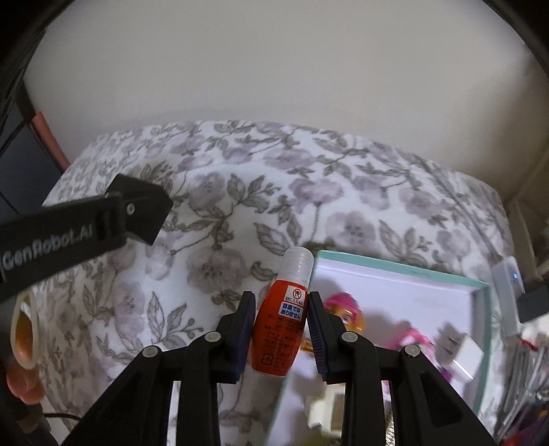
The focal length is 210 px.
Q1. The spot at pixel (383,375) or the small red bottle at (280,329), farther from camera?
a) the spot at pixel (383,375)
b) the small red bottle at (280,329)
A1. b)

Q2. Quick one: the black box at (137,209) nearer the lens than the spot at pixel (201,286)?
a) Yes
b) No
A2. a)

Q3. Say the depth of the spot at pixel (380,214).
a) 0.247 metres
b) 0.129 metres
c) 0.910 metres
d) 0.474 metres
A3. a)

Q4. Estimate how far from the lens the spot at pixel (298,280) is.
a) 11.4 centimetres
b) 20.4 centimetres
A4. a)

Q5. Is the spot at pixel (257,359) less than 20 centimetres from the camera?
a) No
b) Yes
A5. b)

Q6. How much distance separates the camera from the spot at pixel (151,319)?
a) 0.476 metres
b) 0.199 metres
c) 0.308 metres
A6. b)

